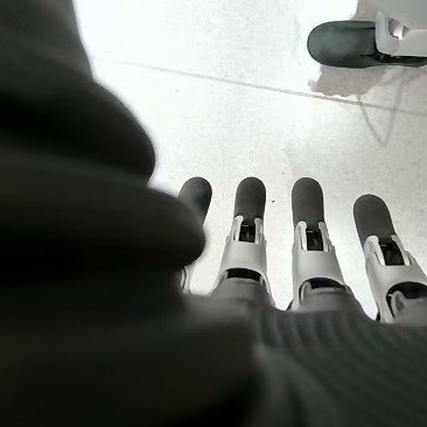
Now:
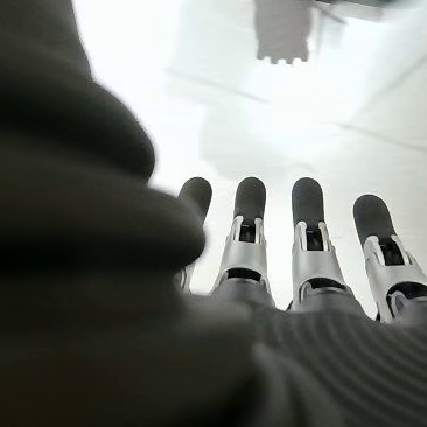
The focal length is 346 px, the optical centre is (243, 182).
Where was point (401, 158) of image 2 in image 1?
[309, 116]
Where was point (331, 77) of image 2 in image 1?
[230, 44]
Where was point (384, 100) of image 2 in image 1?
[282, 59]
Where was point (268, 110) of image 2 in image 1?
[180, 85]
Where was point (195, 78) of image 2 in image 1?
[113, 65]
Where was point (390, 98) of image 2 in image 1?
[287, 56]
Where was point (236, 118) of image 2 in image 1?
[153, 97]
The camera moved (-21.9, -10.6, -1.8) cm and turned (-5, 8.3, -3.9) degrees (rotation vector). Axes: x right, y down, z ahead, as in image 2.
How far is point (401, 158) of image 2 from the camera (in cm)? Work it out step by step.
In image 1: (309, 116)
Lens distortion: small
Corrected for the turn = (309, 116) rotated by (5, -8.3, 3.9) degrees = (264, 89)
Disparity in x = 264 - 401 = -137 px
Pixels from centre = 264 - 243 = 21 px
Depth = (focal length · move right - pixels from centre · move ahead) / disparity = (346 · (-21.9) - 21 · (-1.8)) / (-137) = (-7577.4 - (-37.8)) / (-137) = -7539.6 / (-137) = 55.0 cm
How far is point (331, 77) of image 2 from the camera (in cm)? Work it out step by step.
In image 1: (230, 44)
Lens distortion: small
Corrected for the turn = (230, 44) rotated by (5, -8.3, 3.9) degrees = (189, 3)
Disparity in x = 189 - 331 = -142 px
Pixels from centre = 189 - 243 = -54 px
Depth = (focal length · move right - pixels from centre · move ahead) / disparity = (346 · (-21.9) - (-54) · (-1.8)) / (-142) = (-7577.4 - 97.2) / (-142) = -7674.6 / (-142) = 54.0 cm
